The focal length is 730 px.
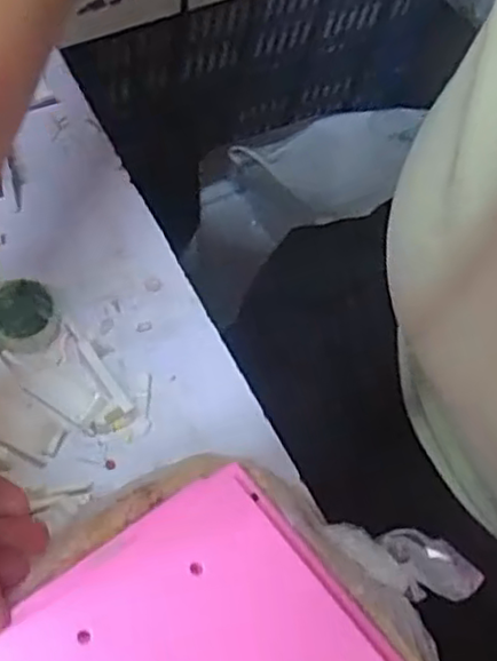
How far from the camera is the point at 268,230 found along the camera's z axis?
35.78 inches

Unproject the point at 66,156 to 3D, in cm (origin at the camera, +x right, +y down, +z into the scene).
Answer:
(-10.1, -9.6, 40.1)

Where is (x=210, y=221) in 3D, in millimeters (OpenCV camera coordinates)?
(-50, -127, 885)

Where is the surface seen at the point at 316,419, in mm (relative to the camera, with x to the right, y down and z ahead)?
(38, 54, 447)

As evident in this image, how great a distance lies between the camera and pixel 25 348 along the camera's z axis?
13.24 inches

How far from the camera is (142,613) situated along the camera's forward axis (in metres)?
0.23

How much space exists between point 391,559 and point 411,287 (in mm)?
105

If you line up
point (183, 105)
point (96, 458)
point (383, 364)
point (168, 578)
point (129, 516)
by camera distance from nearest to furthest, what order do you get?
point (168, 578) < point (129, 516) < point (96, 458) < point (383, 364) < point (183, 105)

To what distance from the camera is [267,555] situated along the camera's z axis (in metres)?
0.26

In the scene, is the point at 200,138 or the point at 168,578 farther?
the point at 200,138

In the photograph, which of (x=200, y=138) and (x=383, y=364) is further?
(x=200, y=138)

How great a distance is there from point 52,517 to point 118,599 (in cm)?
7.5

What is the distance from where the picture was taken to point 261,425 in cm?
34.0

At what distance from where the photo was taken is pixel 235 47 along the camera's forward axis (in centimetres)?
109.8

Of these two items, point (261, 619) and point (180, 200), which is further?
point (180, 200)

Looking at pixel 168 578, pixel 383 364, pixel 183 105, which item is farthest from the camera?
pixel 183 105

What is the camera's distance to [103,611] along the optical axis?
0.762 ft

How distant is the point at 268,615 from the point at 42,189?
25.2cm

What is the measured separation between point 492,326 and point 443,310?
0.062 feet

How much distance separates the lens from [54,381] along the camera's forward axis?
0.33 metres

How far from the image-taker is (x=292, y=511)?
289 millimetres

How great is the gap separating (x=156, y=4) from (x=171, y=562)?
395mm

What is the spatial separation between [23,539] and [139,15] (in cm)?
38.1
